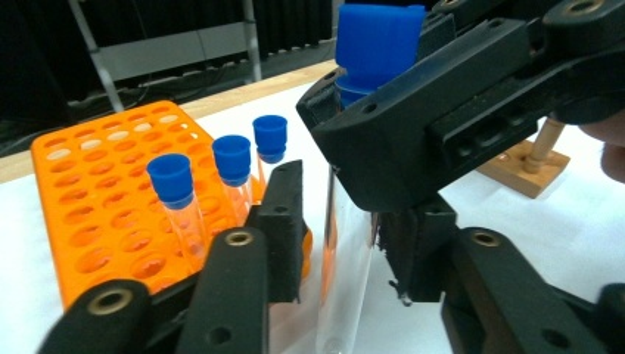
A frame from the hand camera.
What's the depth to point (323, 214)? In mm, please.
269 mm
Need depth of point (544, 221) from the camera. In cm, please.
26.0 cm
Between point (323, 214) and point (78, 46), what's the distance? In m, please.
2.034 m
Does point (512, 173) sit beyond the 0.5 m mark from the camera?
Nope
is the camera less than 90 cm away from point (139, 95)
Nope
